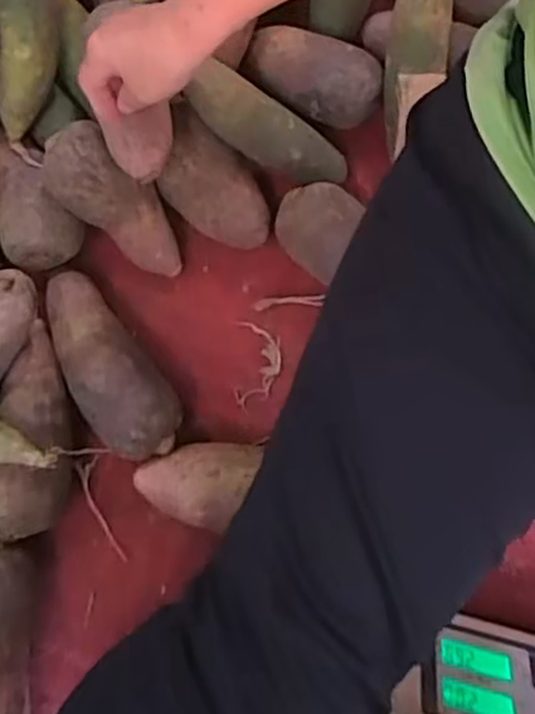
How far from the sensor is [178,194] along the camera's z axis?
652mm

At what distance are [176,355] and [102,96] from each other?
28.6cm

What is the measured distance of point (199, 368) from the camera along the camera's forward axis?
72.8 centimetres

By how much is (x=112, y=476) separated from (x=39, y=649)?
0.523 feet

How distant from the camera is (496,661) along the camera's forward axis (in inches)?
26.70

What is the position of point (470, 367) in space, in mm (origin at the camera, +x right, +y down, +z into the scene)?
(110, 0, 413)

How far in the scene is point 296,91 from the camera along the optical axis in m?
0.65

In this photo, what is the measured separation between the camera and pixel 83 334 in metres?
0.65

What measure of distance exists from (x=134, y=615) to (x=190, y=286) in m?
0.29

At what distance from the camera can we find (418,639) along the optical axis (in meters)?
0.42

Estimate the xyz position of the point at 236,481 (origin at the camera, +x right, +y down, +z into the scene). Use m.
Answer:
(-0.028, 0.094, 0.643)

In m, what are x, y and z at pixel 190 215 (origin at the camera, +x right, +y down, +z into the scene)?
(-0.073, -0.137, 0.669)

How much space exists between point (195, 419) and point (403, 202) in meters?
0.38

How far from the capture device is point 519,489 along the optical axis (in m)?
0.44

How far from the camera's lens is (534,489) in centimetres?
43.9

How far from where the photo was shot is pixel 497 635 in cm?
69.6
